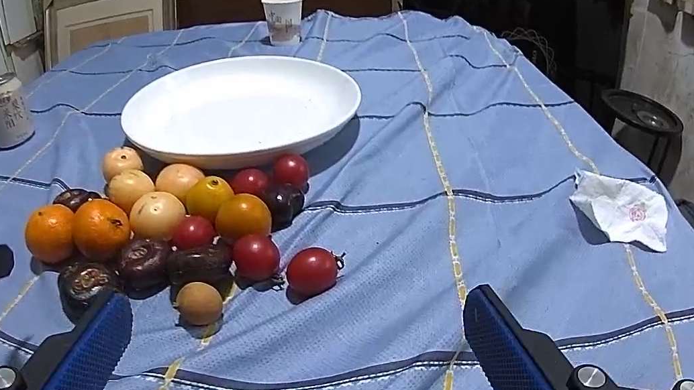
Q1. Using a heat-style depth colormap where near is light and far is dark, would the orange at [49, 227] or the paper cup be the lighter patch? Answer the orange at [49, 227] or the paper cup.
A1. The orange

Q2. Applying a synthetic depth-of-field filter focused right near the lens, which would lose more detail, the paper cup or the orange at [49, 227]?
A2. The paper cup

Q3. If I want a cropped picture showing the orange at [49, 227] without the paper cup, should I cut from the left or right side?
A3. Right

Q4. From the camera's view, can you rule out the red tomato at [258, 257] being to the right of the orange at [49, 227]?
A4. No

